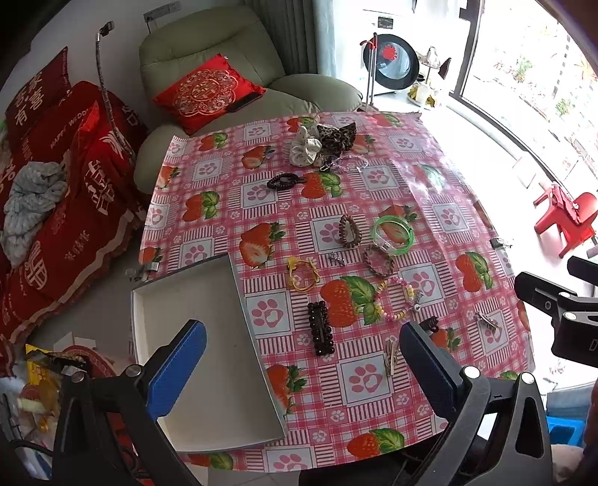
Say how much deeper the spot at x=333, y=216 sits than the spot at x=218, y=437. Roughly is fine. by 168 mm
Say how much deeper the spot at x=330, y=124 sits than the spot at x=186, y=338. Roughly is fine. by 470 mm
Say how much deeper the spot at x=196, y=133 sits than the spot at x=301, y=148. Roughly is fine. by 339 mm
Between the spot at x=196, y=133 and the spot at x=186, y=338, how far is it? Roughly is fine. approx 993 mm
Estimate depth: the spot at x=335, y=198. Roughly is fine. Its depth is about 437 mm.
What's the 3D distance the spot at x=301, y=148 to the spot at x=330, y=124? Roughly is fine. Around 177 mm, point to point.
